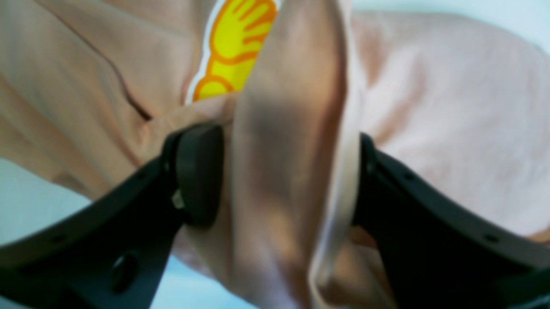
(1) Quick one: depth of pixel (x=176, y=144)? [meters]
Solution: 0.081m.
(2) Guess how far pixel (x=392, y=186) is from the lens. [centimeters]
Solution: 7.2cm.
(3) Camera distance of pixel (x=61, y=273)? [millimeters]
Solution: 48mm.
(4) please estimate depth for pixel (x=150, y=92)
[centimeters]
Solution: 13.6cm.
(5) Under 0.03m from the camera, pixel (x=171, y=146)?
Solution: Nope.
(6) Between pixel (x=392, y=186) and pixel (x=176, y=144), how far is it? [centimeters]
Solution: 7.1cm.
